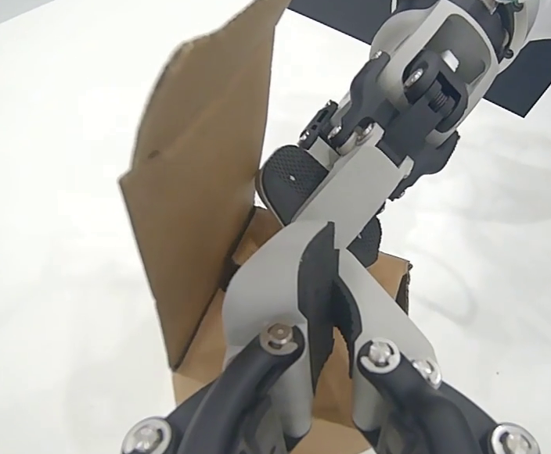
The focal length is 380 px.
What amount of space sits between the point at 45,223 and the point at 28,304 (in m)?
0.056

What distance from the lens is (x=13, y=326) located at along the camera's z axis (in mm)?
206

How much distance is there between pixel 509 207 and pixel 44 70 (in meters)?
0.439

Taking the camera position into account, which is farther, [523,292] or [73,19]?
[73,19]

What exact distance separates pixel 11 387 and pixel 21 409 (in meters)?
0.013

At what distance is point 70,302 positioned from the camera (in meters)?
0.219

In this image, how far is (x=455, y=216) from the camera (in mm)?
324

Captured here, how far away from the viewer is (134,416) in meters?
0.188

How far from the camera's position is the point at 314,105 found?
15.23 inches

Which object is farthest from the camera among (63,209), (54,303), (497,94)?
(497,94)

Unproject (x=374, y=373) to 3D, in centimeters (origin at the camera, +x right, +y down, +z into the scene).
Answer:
(2.2, 3.3, 8.0)

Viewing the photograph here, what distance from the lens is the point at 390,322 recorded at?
3.78 inches

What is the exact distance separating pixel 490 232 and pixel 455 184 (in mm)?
61

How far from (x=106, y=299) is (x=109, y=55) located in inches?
9.85

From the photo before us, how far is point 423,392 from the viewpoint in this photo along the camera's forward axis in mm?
75

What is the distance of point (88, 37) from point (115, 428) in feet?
1.153

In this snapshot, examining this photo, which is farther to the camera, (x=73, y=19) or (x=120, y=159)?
(x=73, y=19)

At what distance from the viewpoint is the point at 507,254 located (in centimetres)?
30.7

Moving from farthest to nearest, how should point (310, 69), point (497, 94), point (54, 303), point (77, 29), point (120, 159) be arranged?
point (497, 94)
point (310, 69)
point (77, 29)
point (120, 159)
point (54, 303)

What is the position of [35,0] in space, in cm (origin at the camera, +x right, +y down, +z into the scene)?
(-98.1, -92.7, 166.1)

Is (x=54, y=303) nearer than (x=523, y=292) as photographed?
Yes

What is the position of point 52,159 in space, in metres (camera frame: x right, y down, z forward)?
(-0.154, -0.046, 0.280)

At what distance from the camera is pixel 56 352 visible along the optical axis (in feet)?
0.659
